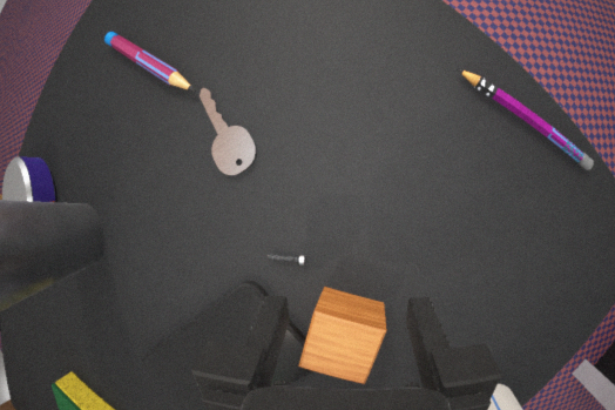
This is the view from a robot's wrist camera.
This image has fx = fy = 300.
<question>In gripper terms, how much left/right and up/down until the tool tip points at the bolt?</question>
<answer>1.0 inches left, 0.4 inches up.</answer>
<question>What is the separation between the fingertips and the can located at 28,181?</question>
<answer>10.7 inches.</answer>
<question>How much more forward travel do the fingers need to be level with the pencil located at 529,118?</question>
<answer>1.2 inches.</answer>
<question>how much further forward from fingertips to the bolt</question>
<answer>1.1 inches.</answer>
<question>Seen from my wrist camera, is the cup above or below my line, and how far?</question>
<answer>0.9 inches up.</answer>
<question>How far is it, along the gripper's heading, from the fingertips to the pencil located at 147,61?</question>
<answer>2.1 inches.</answer>
